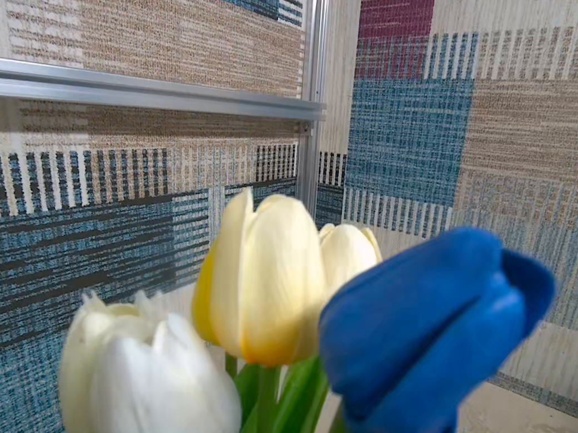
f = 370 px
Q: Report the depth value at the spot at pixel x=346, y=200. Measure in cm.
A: 76.8
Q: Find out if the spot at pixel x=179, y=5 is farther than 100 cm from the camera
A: no
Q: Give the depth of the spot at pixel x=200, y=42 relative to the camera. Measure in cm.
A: 55.5
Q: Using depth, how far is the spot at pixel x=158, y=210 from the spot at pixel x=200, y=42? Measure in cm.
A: 22.9
